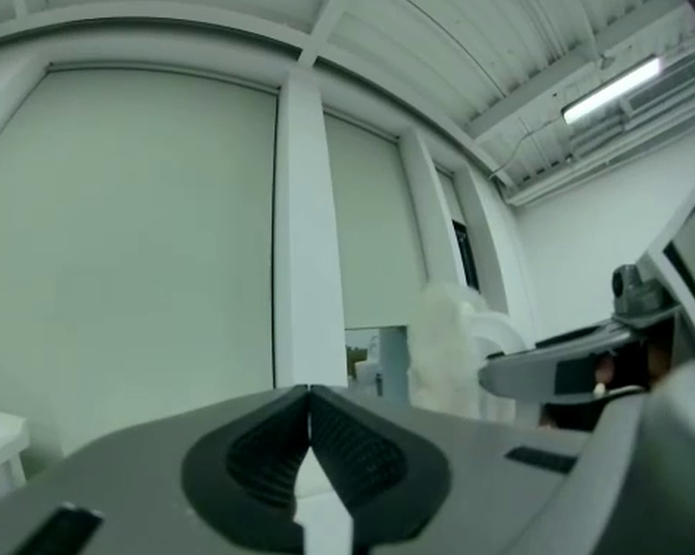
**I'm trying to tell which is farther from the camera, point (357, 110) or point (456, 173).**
point (456, 173)

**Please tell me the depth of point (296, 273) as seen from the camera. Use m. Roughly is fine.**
0.8 m

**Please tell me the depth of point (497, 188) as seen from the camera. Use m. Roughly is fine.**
2.6 m

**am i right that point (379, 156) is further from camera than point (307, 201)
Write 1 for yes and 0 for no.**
1

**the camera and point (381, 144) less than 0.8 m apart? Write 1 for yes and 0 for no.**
0

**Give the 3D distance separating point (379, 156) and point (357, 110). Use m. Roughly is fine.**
0.4 m

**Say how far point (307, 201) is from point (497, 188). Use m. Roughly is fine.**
3.0 m

